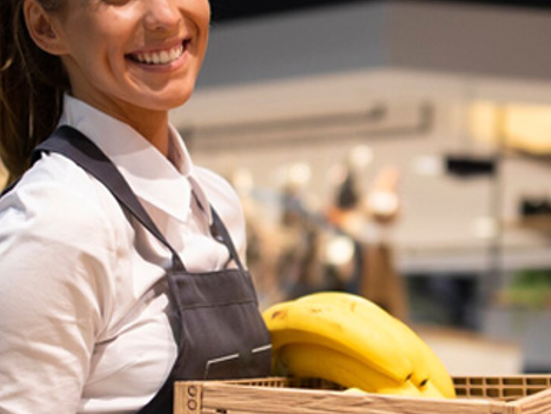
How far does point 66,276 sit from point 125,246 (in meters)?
0.11

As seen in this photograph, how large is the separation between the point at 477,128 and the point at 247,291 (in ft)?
20.4

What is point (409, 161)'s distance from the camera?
9.24 metres

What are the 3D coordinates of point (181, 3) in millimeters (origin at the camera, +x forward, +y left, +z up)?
(1616, 116, 252)

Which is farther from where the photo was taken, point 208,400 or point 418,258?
point 418,258

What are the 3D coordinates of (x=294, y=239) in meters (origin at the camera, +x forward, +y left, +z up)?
(7.41, -0.11, -0.18)

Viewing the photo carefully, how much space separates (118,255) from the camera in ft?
4.81

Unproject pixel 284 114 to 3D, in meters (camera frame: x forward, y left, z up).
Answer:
(7.30, -0.05, 0.52)

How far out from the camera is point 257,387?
1379 millimetres

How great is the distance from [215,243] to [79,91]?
0.85 feet

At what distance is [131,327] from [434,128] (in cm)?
632

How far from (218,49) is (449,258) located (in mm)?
7987

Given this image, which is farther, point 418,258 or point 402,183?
point 418,258

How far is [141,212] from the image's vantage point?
151 cm

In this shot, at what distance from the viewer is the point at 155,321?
149cm

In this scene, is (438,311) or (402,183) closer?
(402,183)

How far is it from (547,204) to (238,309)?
6796 millimetres

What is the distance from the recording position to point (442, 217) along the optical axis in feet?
40.0

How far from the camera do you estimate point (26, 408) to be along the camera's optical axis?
53.1 inches

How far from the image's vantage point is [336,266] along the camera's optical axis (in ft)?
24.0

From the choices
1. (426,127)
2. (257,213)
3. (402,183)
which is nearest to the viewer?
(426,127)

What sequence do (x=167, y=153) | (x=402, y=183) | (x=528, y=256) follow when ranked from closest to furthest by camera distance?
(x=167, y=153) < (x=402, y=183) < (x=528, y=256)

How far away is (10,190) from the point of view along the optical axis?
150cm
